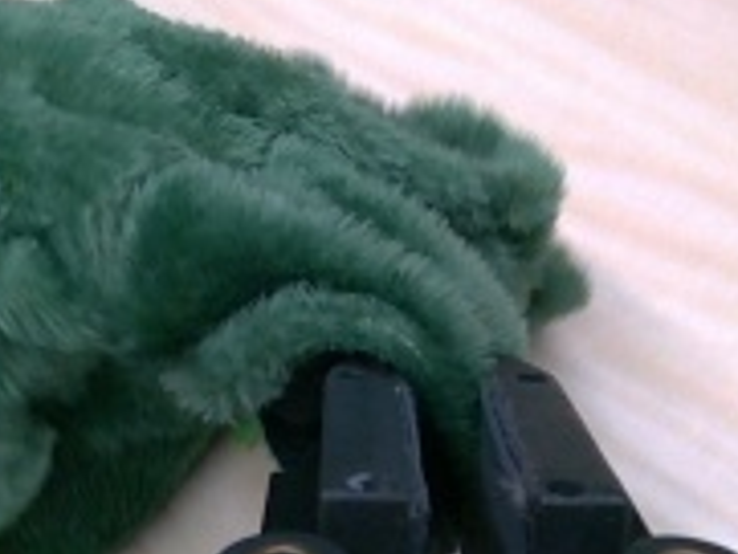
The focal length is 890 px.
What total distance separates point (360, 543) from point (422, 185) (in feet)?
0.215

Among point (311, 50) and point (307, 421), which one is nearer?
point (307, 421)

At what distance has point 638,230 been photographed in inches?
8.18

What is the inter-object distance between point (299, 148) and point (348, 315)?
0.090 feet

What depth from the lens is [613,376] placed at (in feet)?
0.602

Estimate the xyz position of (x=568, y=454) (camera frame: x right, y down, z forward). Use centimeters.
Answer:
(1.8, 1.6, 7.9)

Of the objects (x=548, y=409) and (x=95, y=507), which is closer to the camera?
(x=548, y=409)

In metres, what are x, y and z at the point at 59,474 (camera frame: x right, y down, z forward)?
(-0.044, 0.028, 0.123)

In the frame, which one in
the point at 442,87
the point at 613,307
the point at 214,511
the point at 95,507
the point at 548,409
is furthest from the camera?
the point at 442,87

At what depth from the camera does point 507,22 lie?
0.253 meters

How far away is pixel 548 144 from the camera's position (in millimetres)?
224

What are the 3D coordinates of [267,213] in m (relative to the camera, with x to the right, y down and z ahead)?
(-0.011, -0.007, 0.095)

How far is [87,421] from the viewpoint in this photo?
119 mm

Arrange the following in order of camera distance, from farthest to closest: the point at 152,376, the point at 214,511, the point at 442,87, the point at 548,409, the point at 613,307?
the point at 442,87, the point at 613,307, the point at 214,511, the point at 152,376, the point at 548,409

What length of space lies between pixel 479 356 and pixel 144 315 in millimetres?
37

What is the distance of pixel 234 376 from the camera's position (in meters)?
0.094

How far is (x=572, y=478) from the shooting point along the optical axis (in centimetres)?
7.5

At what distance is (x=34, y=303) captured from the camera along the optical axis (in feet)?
0.311

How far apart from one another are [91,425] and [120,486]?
2.7 cm

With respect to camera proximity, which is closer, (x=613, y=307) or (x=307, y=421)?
(x=307, y=421)

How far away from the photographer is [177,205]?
9.3cm

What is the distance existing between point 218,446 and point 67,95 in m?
0.082

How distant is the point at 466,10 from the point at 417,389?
0.607ft
